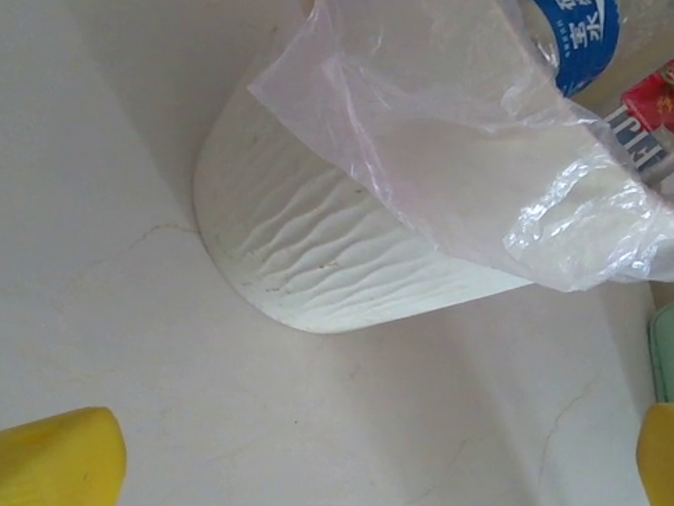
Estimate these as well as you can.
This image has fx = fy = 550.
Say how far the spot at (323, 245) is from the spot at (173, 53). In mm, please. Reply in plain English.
About 254 mm, straight-line.
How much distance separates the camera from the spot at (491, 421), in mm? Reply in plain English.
I'd say 518 mm.
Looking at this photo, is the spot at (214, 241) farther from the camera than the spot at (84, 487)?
yes
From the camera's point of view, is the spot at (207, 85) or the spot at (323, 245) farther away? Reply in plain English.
The spot at (207, 85).
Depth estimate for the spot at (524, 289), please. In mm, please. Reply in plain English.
610 mm from the camera.
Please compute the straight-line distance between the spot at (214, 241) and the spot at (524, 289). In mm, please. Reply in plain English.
About 369 mm, straight-line.
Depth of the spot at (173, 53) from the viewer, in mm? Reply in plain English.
I'd say 459 mm.
